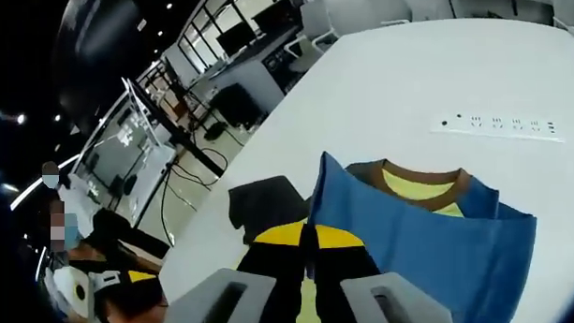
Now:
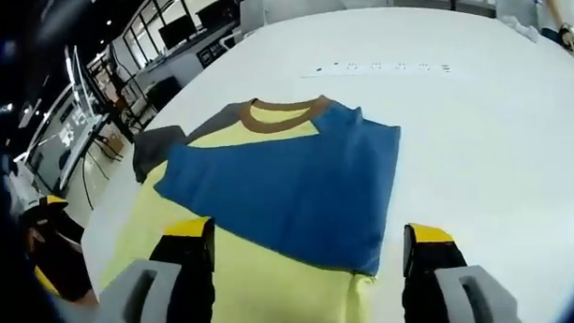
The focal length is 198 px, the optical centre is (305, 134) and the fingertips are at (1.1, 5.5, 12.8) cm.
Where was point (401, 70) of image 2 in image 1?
[518, 131]
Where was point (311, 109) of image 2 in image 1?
[454, 186]
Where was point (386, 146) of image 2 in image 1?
[525, 238]
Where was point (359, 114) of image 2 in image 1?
[497, 197]
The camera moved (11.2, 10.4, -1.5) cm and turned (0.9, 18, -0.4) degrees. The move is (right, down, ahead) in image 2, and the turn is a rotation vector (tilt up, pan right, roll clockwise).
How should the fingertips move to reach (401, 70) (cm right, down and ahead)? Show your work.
In image 1: (518, 131)
Lens distortion: too large to triangulate
Depth: about 28.0 cm
Right of the camera: about 15.5 cm
Down from the camera: about -10.3 cm
From the fingertips = (right, down, depth) - fingertips = (15.5, -10.3, 28.0) - (1.1, 5.5, 12.8) = (14.4, -15.8, 15.2) cm
Between the fingers? no
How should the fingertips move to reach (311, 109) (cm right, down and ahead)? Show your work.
In image 1: (454, 186)
Lens distortion: too large to triangulate
Depth: about 25.7 cm
Right of the camera = (x - centre x) * depth / focal length = (311 - 305) * 25.7 / 198 = 0.8 cm
Down from the camera = (y - centre y) * depth / focal length = (109 - 134) * 25.7 / 198 = -3.2 cm
From the fingertips = (right, down, depth) - fingertips = (0.8, -3.2, 25.7) - (1.1, 5.5, 12.8) = (-0.3, -8.7, 12.9) cm
Between the fingers? no
